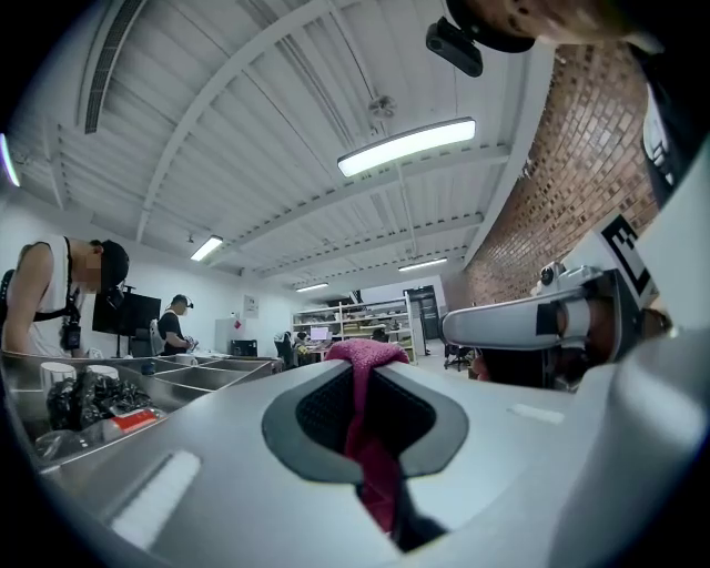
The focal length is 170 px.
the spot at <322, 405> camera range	6.7cm.
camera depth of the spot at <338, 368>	8.3cm.
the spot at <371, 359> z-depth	9.1cm.
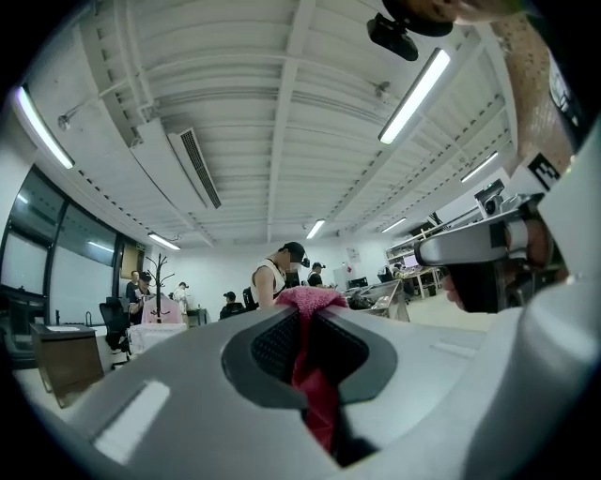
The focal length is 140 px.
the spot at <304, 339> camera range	9.2cm.
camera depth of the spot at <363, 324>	6.5cm.
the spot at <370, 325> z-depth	6.4cm.
